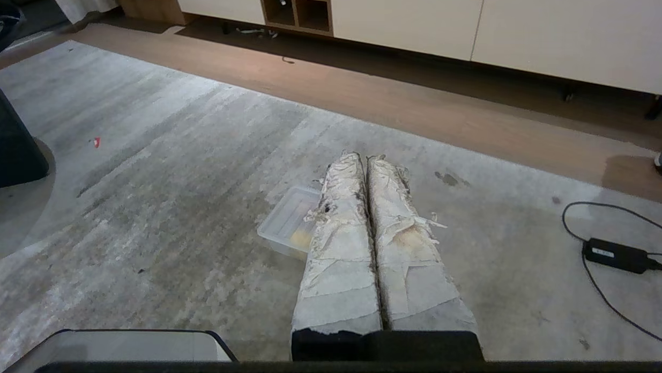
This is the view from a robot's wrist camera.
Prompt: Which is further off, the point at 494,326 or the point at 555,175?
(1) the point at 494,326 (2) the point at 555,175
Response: 2

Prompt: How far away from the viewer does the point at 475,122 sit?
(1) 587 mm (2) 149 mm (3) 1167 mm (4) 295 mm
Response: 3

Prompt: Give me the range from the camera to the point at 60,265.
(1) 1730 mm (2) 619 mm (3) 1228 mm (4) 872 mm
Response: 4

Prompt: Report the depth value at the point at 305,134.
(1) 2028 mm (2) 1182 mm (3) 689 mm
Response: 2

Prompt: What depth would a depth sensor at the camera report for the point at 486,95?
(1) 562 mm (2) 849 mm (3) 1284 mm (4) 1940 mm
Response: 3

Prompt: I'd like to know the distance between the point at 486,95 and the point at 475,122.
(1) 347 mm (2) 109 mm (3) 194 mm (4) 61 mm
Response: 3

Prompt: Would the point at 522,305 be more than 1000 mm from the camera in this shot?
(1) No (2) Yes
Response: 1

